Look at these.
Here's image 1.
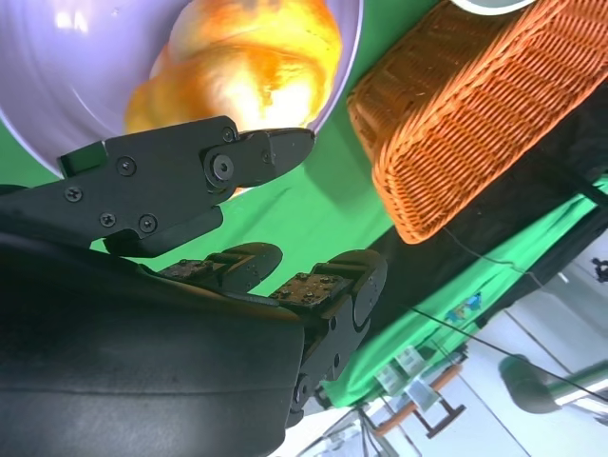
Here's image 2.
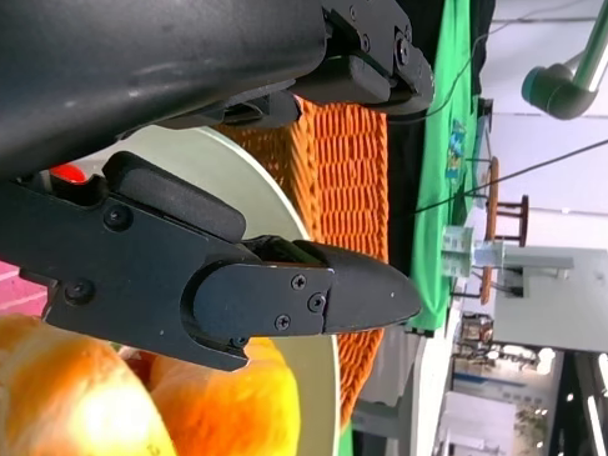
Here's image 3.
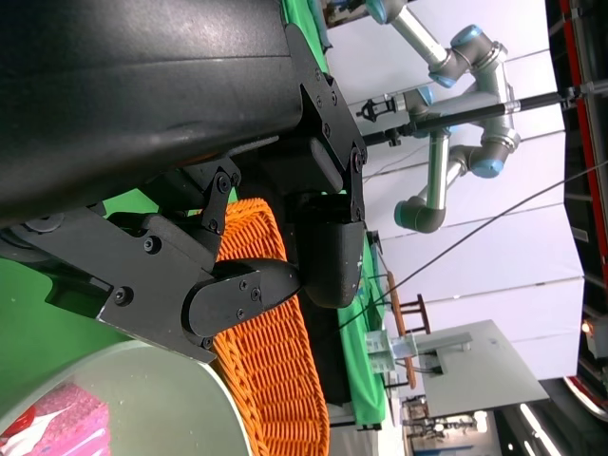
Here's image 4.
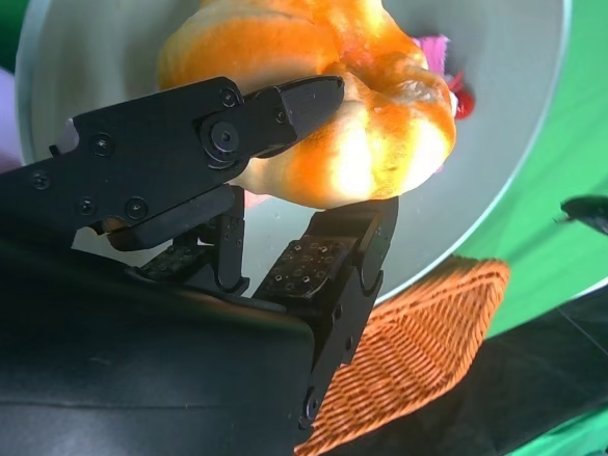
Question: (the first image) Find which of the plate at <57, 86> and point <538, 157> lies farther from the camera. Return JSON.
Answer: {"result": "point <538, 157>"}

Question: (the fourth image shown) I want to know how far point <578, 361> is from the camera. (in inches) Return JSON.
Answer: {"result_in": 30.9}

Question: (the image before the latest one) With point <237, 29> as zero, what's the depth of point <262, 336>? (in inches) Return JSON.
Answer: {"result_in": 14.3}

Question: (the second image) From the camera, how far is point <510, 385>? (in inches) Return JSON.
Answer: {"result_in": 193.4}

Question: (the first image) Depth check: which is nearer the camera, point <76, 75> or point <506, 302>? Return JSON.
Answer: {"result": "point <76, 75>"}

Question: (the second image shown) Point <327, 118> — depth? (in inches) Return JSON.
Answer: {"result_in": 16.8}

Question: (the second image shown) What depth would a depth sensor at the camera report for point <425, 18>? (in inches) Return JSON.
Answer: {"result_in": 29.7}

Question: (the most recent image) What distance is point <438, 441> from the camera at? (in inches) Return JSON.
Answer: {"result_in": 28.4}

